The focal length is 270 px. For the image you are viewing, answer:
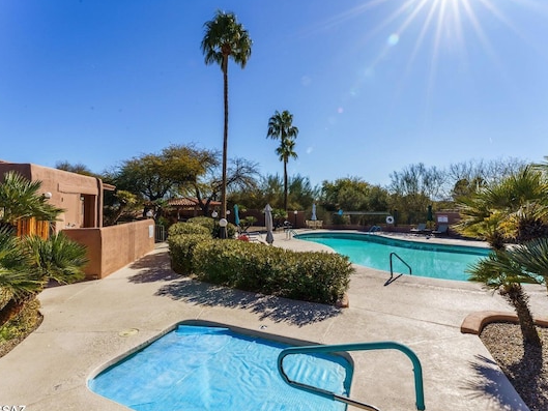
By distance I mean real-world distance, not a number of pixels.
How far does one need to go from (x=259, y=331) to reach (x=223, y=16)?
50.6 ft

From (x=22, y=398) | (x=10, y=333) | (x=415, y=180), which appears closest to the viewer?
(x=22, y=398)

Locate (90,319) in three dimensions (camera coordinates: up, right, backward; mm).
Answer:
(-2234, -3596, -5211)

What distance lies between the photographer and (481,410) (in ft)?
9.19

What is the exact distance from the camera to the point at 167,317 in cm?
534

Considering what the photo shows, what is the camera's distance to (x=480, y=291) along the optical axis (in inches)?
268

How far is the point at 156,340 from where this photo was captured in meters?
4.66

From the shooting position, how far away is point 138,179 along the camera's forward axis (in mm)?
21274

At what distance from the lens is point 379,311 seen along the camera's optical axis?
5.61m

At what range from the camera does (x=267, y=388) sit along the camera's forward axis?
12.1 feet

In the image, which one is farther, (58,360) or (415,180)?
(415,180)

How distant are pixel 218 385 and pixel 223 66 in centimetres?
1498

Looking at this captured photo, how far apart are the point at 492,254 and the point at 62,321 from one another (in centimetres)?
753

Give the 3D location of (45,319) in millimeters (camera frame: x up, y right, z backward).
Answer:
(-2228, -4477, -5174)

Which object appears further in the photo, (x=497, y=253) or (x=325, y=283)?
(x=325, y=283)

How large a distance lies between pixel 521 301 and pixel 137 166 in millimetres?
22620

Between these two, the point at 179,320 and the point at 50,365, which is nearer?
the point at 50,365

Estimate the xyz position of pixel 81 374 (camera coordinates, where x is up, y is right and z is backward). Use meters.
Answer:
(-2.19, -2.50, -3.43)

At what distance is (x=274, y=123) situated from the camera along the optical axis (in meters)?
28.0

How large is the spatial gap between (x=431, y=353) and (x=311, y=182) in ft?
97.1

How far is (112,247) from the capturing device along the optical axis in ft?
28.9

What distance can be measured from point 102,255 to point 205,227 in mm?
7091

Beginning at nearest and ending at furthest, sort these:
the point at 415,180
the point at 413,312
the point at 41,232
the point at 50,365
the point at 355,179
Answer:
the point at 50,365 < the point at 413,312 < the point at 41,232 < the point at 415,180 < the point at 355,179
